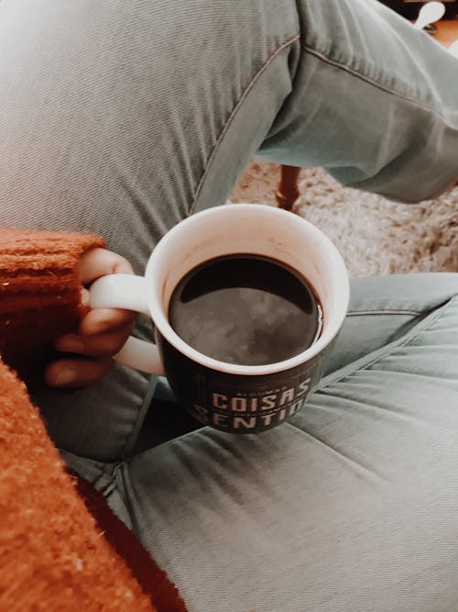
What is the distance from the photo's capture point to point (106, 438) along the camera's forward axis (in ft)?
1.46

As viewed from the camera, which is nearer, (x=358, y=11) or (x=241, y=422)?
(x=241, y=422)

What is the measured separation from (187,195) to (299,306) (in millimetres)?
152

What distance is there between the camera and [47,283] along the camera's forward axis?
12.5 inches

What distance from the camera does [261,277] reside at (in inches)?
15.8

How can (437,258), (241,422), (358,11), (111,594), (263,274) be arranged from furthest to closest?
(437,258) → (358,11) → (263,274) → (241,422) → (111,594)

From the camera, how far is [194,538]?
1.25 ft

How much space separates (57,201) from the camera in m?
0.41

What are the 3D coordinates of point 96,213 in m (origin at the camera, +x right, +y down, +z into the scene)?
(-0.10, -0.07, 0.42)

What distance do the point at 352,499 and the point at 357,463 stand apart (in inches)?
1.1

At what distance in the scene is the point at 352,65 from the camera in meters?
0.50

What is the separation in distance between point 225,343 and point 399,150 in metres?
0.37

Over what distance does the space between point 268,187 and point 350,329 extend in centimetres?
58

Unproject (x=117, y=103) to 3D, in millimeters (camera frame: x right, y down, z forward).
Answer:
(-87, -159, 425)

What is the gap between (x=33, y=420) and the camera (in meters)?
0.26

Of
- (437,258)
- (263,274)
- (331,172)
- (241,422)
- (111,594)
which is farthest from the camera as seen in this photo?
(437,258)

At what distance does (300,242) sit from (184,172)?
5.6 inches

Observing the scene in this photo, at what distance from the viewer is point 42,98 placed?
0.42 m

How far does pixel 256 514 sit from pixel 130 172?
0.90ft

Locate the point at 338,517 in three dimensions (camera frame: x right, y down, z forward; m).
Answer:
(0.08, 0.15, 0.37)

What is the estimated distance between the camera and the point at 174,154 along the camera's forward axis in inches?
17.6

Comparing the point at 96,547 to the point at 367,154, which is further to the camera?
the point at 367,154
